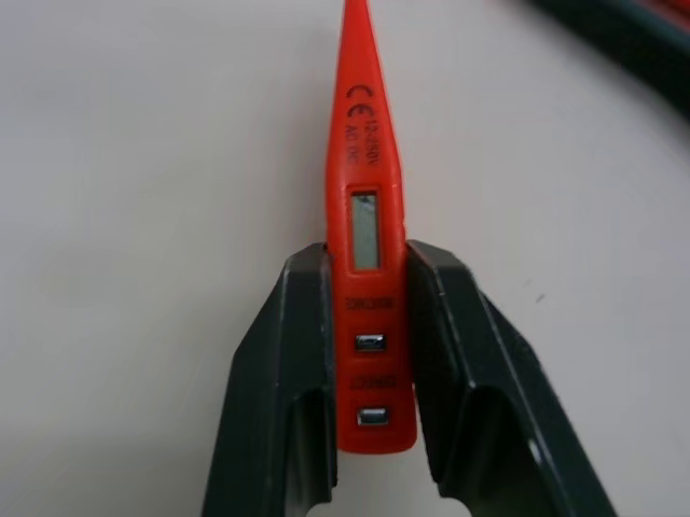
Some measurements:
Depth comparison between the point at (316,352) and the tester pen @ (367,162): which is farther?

The tester pen @ (367,162)

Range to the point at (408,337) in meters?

0.082 m

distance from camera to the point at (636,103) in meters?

0.134 m

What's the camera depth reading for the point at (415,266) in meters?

0.078 m

